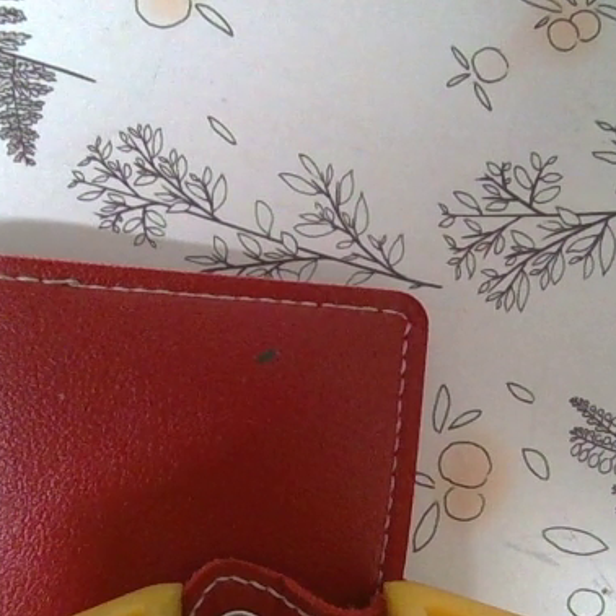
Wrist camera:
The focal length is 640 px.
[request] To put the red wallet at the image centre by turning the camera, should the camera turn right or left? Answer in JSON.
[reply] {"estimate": "left"}
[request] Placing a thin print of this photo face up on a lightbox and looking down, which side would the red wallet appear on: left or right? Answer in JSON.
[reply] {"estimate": "left"}
